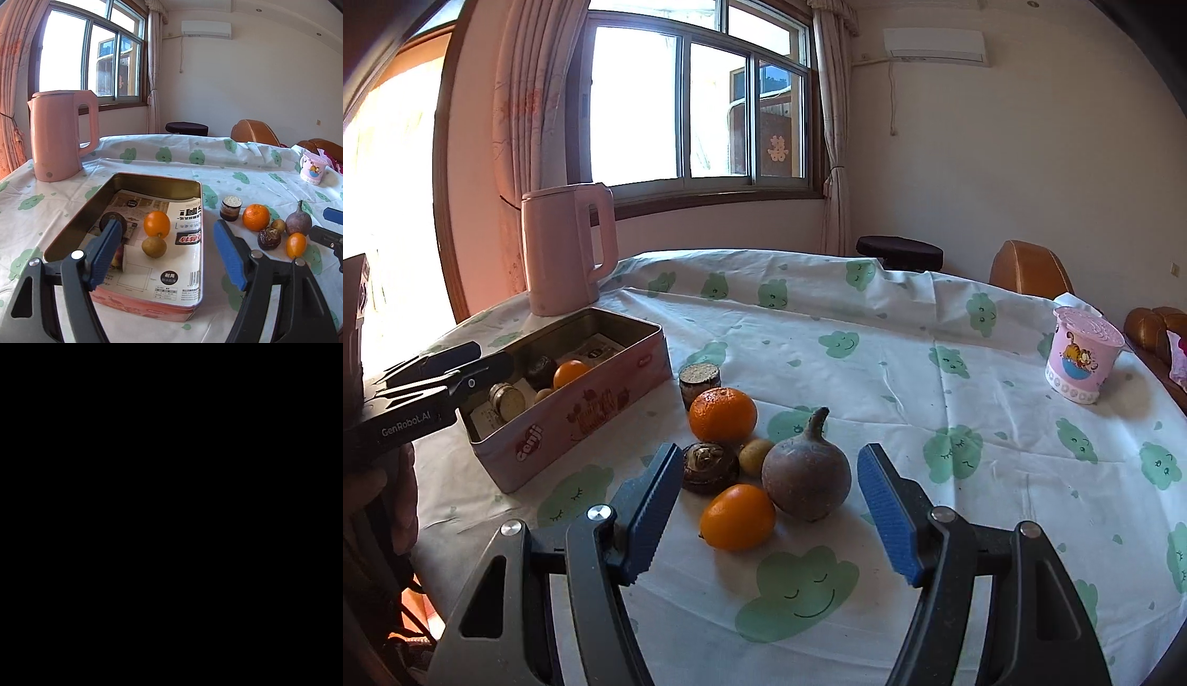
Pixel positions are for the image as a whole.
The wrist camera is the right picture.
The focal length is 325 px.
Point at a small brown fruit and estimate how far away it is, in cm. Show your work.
Location: (755, 453)
Edges: (744, 474), (761, 438)
Span in the image = √((761 − 744)² + (474 − 438)²) = 40 px
Real span ≈ 2.4 cm
Depth = focal length × real span ÷ span in the image = 325 × 2.4 ÷ 40 = 19.5 cm
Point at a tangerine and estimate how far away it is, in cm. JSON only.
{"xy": [724, 414], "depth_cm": 20.8}
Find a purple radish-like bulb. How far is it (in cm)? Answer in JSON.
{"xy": [807, 472], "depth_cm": 15.2}
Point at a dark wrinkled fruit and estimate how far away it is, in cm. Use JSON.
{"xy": [708, 467], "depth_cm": 18.1}
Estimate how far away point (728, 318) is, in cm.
41.1
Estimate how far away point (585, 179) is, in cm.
97.8
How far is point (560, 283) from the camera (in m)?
0.444
